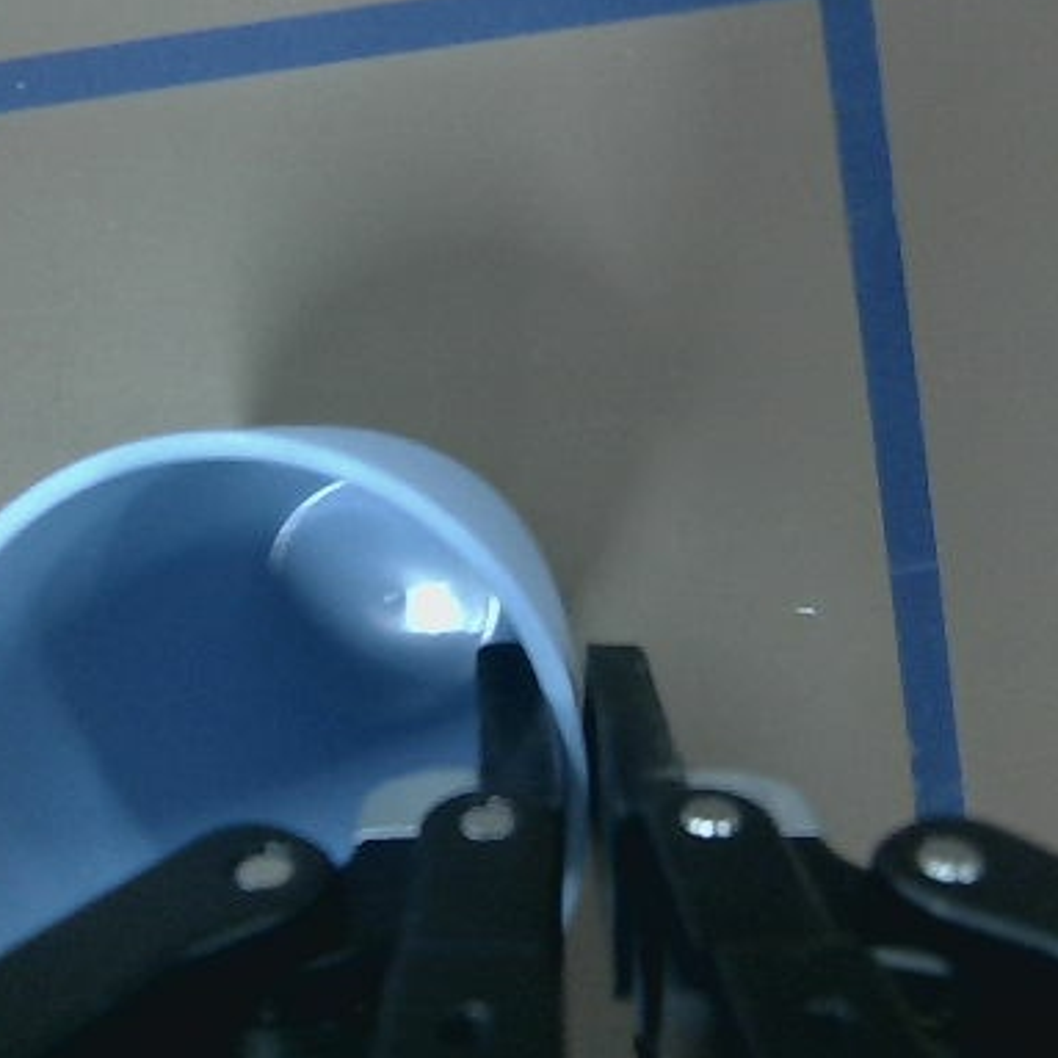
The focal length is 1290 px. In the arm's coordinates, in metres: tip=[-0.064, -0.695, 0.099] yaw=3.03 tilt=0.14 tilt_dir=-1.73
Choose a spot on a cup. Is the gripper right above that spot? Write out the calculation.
Cup: at (120, 669)
Where the gripper would land: (565, 729)
Error right in the image ≈ -0.067 m
Error up in the image ≈ -0.003 m
Image right, in the arm's axes = (cos(yaw), sin(yaw)) = (cos(3.03), sin(3.03)) = (-0.994, 0.111)
Image up, in the arm's axes = (-sin(yaw), cos(yaw)) = (-0.111, -0.994)
Move = error right * image right + error up * image up = -0.067 * (-0.994, 0.111) + (-0.003) * (-0.111, -0.994) = (0.067, -0.004) m
New position = tip + move = (-0.064, -0.695) + (0.067, -0.004) = (0.003, -0.699) m
Distance to move = sqrt(0.067^2 + (-0.004)^2) = 0.067 m
Lined up (within 0.02 m)? 0.067 >= 0.02, so no
